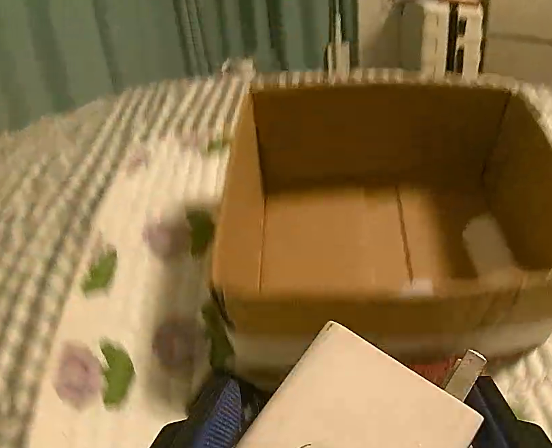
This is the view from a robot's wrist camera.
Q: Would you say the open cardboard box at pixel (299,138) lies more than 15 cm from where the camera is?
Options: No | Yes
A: Yes
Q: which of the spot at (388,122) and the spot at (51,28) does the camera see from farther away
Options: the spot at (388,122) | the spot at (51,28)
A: the spot at (51,28)
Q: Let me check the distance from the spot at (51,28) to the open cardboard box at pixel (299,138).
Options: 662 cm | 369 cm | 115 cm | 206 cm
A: 115 cm
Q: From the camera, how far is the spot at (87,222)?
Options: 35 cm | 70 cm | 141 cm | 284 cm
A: 35 cm
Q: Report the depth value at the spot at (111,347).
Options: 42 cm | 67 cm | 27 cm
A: 27 cm
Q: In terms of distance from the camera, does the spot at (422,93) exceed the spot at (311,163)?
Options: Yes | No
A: No
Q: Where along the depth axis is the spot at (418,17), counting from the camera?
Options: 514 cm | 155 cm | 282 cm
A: 155 cm
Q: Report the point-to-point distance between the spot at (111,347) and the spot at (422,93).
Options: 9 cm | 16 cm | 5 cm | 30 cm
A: 30 cm
